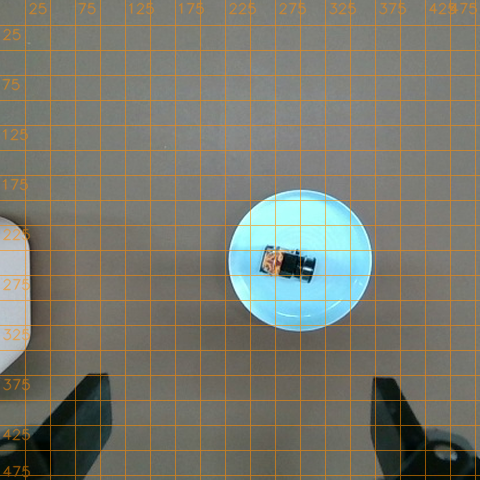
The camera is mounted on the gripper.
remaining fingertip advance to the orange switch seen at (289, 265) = 0.392 meters
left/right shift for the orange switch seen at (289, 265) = 0.033 meters right
